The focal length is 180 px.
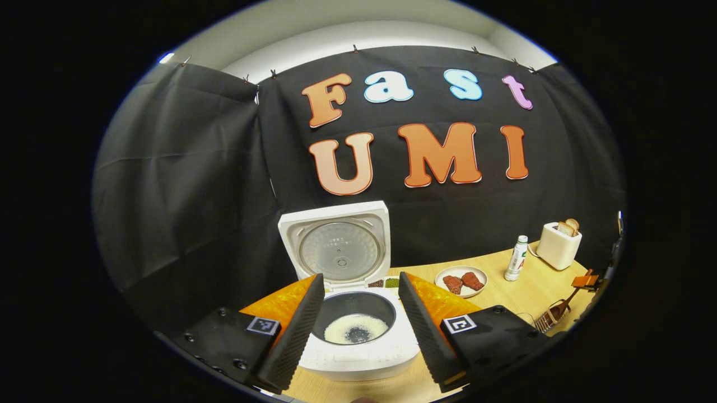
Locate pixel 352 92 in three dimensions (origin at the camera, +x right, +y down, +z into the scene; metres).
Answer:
(-0.031, -0.630, 0.731)

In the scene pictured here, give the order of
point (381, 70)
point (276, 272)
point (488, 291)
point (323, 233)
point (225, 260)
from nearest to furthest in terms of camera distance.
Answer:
point (323, 233), point (488, 291), point (225, 260), point (381, 70), point (276, 272)

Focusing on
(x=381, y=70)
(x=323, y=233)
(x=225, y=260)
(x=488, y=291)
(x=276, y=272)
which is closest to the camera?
(x=323, y=233)

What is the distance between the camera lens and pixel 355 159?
805 mm

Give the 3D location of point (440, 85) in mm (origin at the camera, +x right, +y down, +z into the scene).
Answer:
(379, -621, 596)

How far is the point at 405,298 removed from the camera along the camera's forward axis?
11.8 cm

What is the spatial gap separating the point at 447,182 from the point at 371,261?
1.714 feet

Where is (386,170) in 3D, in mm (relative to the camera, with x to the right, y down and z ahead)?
(123, -164, 773)

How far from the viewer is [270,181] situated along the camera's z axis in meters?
0.955

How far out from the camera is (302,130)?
85.9 cm

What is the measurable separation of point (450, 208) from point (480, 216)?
0.160m

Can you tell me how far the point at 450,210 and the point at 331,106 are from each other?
0.805 metres

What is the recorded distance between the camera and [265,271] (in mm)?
768

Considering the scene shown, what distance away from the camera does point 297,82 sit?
0.792m

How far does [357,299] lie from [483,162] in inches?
30.21

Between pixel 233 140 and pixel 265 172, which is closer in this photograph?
pixel 233 140

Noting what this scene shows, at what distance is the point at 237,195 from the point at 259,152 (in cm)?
34.3

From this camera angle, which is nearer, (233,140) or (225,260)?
(225,260)

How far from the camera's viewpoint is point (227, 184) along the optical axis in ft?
2.067

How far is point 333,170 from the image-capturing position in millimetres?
857

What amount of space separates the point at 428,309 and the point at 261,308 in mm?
102

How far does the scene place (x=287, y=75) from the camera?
2.594 feet

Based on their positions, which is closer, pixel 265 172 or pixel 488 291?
pixel 488 291
